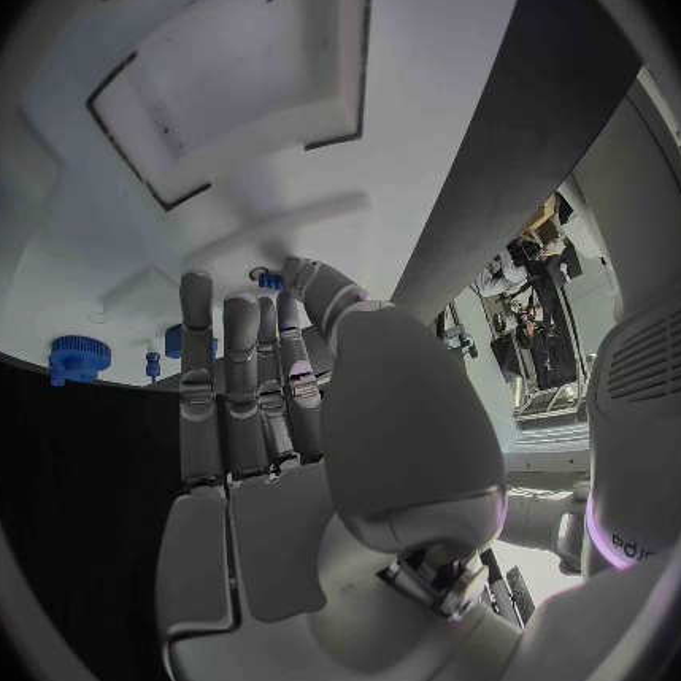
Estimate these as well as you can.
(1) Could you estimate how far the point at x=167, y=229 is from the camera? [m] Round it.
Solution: 0.07 m
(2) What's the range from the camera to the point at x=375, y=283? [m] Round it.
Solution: 0.20 m
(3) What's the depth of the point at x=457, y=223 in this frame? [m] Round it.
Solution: 0.16 m
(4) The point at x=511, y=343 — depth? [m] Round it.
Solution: 2.28 m
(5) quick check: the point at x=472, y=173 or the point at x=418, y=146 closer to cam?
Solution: the point at x=418, y=146
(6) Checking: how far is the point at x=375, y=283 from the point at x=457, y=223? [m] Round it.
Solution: 0.09 m
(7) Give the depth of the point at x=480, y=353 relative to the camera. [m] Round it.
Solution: 2.63 m
